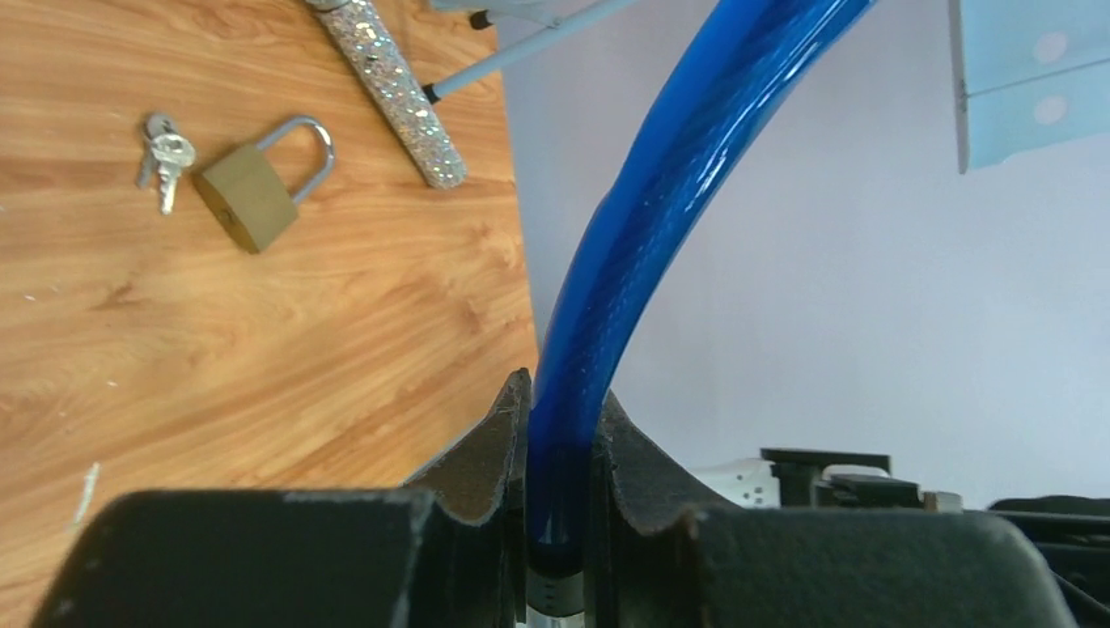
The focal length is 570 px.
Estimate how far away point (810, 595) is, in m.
0.03
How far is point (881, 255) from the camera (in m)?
0.67
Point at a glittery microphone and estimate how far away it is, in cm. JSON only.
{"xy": [429, 151], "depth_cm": 51.4}
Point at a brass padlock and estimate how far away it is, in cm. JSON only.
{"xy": [248, 199], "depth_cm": 34.8}
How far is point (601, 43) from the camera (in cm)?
72.2
